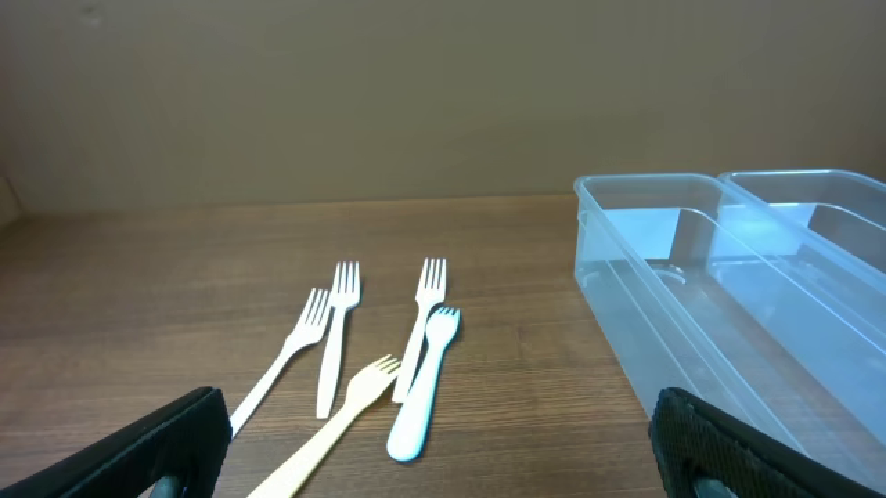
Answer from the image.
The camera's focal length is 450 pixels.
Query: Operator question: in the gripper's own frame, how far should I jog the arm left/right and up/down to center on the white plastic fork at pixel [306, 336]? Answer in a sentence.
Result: To line the gripper up with the white plastic fork at pixel [306, 336] in its own frame, it should move 0.116 m to the left and 0.158 m down.
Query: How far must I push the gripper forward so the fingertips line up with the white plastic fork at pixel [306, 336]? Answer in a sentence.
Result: The forward offset of the white plastic fork at pixel [306, 336] from the gripper's fingertips along the gripper's axis is 0.235 m.
